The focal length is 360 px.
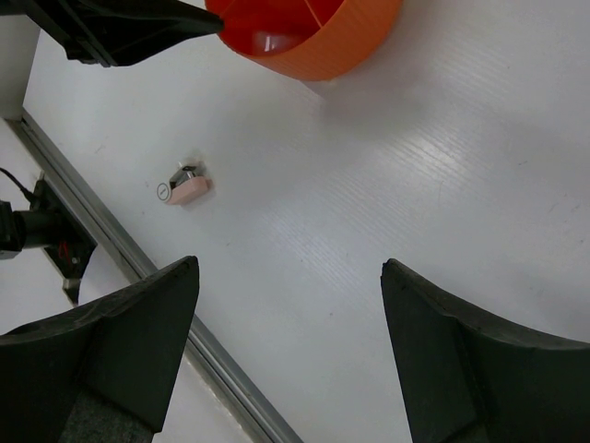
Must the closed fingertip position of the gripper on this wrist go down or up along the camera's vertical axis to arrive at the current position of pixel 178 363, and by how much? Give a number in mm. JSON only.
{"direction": "down", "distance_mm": 32}

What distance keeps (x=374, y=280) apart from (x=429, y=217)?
0.246ft

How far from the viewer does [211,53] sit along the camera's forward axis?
16.51 inches

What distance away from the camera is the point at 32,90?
2.152 ft

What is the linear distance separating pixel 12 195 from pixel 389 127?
2.488 ft

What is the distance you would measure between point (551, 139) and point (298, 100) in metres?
0.220

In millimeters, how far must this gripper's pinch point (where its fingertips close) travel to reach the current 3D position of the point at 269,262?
245

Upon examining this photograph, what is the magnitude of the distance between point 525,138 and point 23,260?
0.849m

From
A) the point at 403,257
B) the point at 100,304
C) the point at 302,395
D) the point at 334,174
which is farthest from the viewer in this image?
the point at 302,395

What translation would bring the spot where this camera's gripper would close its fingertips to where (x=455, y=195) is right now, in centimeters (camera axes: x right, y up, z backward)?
(12.9, 3.8, -14.1)

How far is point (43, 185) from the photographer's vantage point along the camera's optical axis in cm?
62.7

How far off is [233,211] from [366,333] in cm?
19.6

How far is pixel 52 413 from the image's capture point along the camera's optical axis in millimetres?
66

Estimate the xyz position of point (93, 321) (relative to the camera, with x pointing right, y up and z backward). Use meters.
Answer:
(-0.047, -0.023, -0.081)

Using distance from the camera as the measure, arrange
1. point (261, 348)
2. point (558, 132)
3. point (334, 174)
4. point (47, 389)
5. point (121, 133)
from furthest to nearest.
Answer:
point (121, 133) > point (261, 348) > point (334, 174) > point (558, 132) > point (47, 389)

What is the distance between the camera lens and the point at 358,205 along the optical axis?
0.334 metres

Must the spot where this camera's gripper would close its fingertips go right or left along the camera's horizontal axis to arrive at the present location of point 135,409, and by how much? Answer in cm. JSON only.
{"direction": "left", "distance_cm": 3.9}

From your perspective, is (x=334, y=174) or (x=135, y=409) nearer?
(x=135, y=409)

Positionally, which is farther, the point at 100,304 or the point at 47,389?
the point at 100,304

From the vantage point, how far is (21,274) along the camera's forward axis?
2.337 feet

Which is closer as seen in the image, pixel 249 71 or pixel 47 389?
pixel 47 389

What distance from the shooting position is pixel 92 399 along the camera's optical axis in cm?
7.6

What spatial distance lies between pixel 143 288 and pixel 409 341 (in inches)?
3.21

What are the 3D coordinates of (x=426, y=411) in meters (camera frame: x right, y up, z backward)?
(0.033, -0.051, -0.095)

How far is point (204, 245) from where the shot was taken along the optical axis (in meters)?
0.442

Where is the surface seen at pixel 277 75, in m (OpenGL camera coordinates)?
(-0.027, 0.148, -0.373)

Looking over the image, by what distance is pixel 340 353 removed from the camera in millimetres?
352
